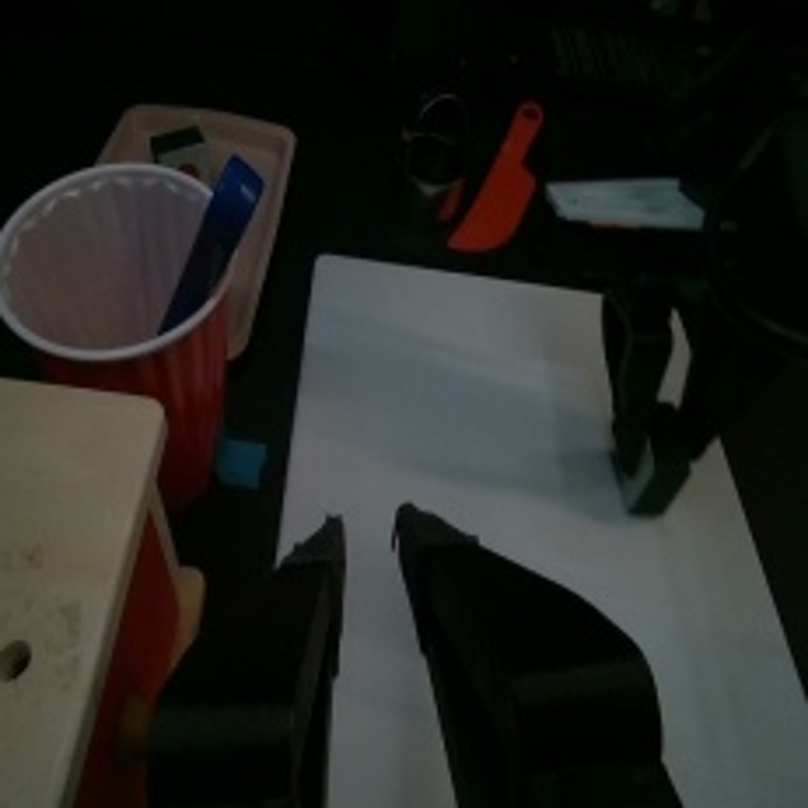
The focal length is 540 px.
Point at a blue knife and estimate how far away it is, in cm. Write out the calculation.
Position in the image: (236, 218)
Edges: (193, 241), (229, 255)
Apparent size = sqrt((229 - 193)^2 + (255 - 241)^2) = 39 px
Physical size: about 1.3 cm
Distance from the camera = focal length * physical size / apparent size = 540 * 1.3 / 39 = 18.0 cm
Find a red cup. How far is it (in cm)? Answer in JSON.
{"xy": [110, 274], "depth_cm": 28.2}
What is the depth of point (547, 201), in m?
0.468
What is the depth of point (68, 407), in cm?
19.4
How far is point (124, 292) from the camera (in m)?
0.290
